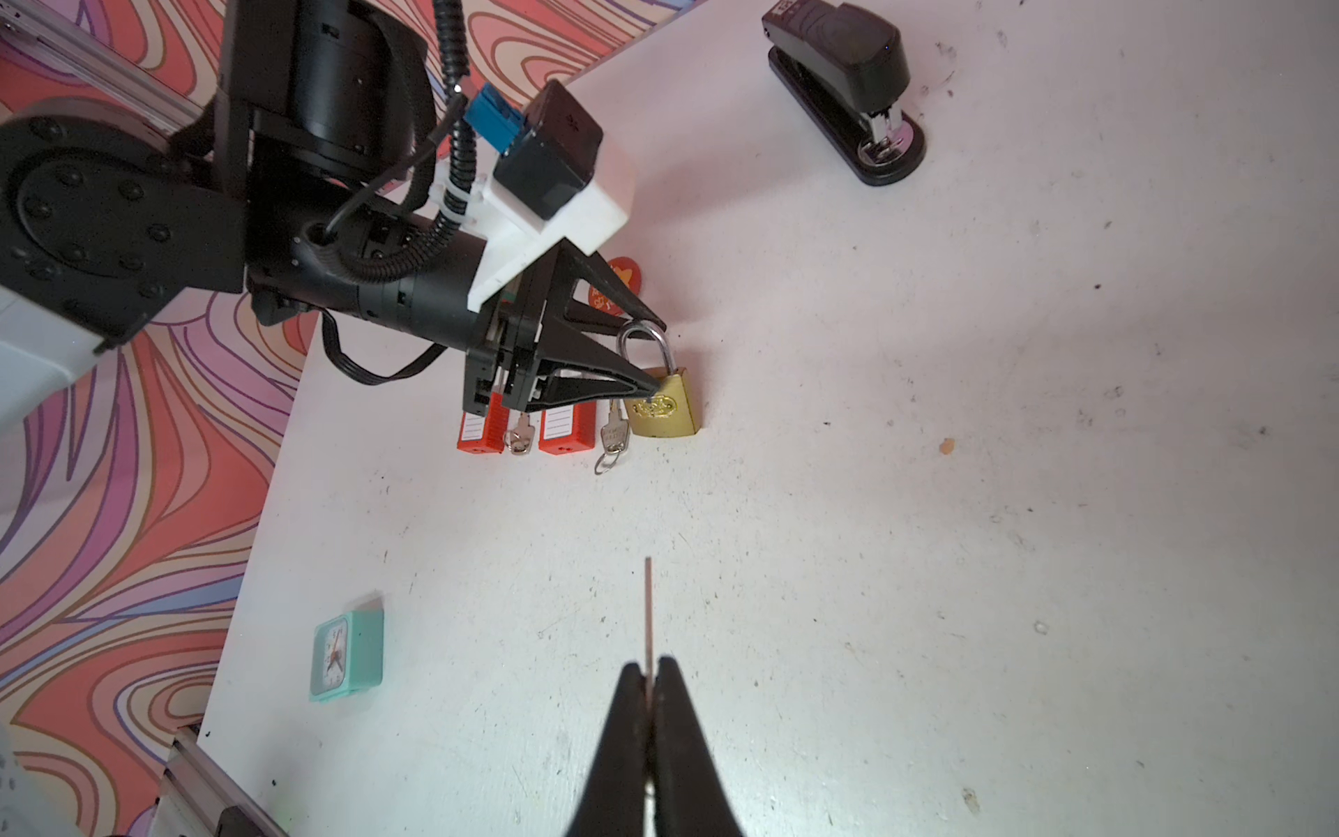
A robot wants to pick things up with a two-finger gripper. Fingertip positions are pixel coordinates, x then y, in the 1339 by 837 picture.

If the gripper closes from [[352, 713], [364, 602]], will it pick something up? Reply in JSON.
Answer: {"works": true}

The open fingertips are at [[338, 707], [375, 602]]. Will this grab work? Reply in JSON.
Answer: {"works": true}

